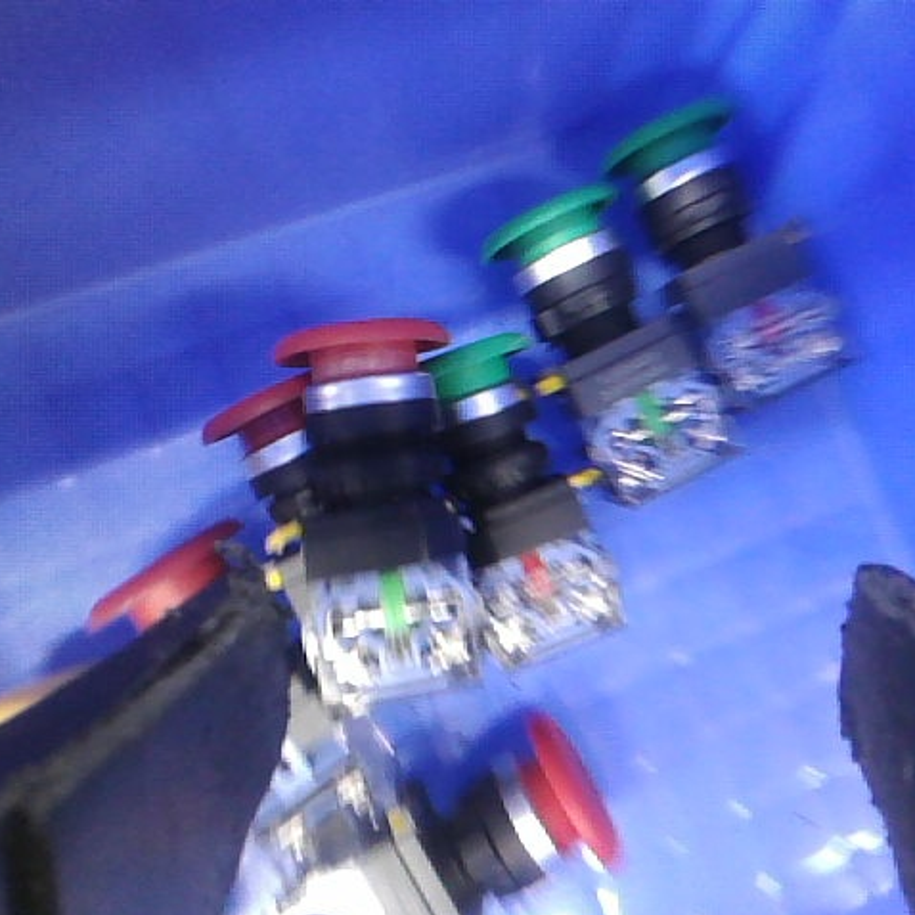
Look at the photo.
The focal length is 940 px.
Operator: To widen the gap between the green button at (686, 133) and the red cap at (379, 345) by nudging only the red cap at (379, 345), which side of the red cap at (379, 345) do you touch, right or left, in the camera's view?
Robot: Right
Operator: If the green button at (686, 133) were in the middle of the frame, which direction, right or left, would the camera turn to put the red cap at (379, 345) there instead?
Robot: Left
Operator: Looking from the bottom of the picture upward, is the green button at (686, 133) seen later than the red cap at (379, 345)?
Robot: Yes
